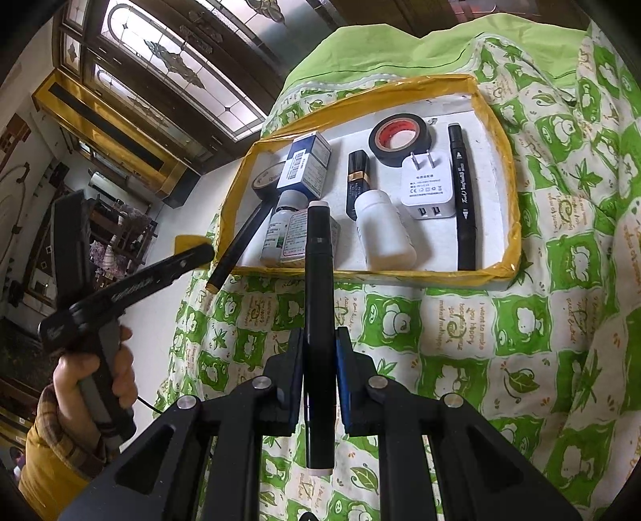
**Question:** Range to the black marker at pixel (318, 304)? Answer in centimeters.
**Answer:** 11.6 centimeters

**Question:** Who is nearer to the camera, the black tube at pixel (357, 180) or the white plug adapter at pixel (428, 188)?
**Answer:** The white plug adapter

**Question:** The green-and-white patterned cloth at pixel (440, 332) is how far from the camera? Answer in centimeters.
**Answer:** 14.0 centimeters

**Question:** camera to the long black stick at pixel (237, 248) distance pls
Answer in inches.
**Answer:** 9.7 inches

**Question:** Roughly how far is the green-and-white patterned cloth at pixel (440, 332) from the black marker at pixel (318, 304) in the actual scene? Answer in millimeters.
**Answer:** 85 millimeters

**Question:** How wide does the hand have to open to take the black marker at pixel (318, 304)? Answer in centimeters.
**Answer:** 1.4 centimeters

